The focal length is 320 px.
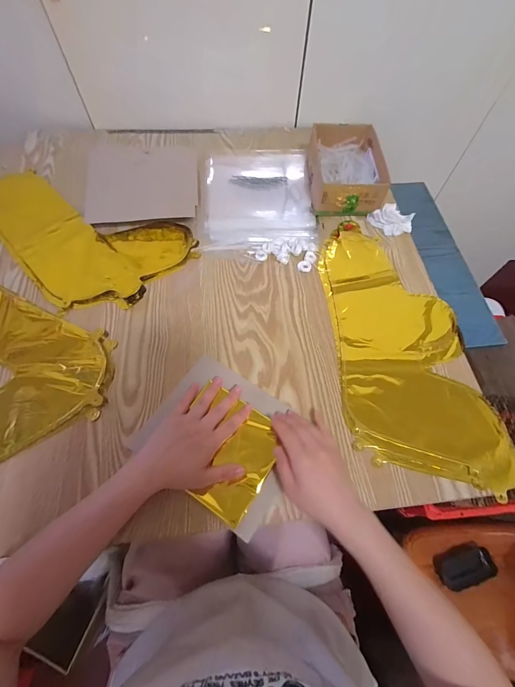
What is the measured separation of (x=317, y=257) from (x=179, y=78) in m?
0.552

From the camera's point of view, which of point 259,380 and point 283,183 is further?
point 283,183

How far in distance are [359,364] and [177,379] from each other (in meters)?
0.270

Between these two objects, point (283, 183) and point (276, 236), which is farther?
point (283, 183)

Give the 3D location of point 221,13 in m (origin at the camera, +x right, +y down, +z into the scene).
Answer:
(-0.073, -0.664, 0.635)

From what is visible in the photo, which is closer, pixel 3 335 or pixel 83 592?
pixel 3 335

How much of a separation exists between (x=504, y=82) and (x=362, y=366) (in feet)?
2.608

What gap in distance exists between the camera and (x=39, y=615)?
313 mm

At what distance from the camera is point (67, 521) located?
1.063ft

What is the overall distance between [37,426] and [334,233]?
566 millimetres

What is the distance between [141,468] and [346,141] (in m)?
0.698

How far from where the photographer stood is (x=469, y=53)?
724mm

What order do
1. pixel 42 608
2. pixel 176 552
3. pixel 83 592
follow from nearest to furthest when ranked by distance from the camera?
1. pixel 42 608
2. pixel 176 552
3. pixel 83 592

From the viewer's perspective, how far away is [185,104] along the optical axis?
75.9 cm

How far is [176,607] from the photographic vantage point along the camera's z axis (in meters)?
0.429

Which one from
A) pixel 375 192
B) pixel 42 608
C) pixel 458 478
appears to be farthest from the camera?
pixel 375 192

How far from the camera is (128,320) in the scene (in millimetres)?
499

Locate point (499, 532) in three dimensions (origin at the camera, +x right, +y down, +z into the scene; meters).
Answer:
(0.534, 0.418, 0.698)

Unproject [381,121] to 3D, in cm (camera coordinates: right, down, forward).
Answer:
(35.1, -62.8, 89.2)

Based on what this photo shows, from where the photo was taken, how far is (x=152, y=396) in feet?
1.457

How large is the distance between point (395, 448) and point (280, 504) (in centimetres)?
16.8

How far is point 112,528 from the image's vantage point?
1.132ft

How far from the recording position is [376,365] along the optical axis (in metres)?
0.473
